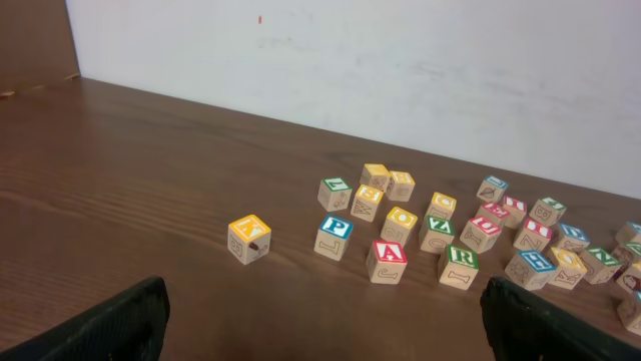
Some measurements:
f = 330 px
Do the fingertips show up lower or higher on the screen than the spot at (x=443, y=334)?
Higher
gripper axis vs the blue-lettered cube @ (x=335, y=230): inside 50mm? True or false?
False
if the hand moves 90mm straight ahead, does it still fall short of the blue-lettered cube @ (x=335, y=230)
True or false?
True
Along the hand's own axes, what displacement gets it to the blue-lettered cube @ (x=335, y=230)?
Right: 13mm; down: 117mm; forward: 204mm
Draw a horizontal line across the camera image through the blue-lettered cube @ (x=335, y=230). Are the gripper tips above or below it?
Below
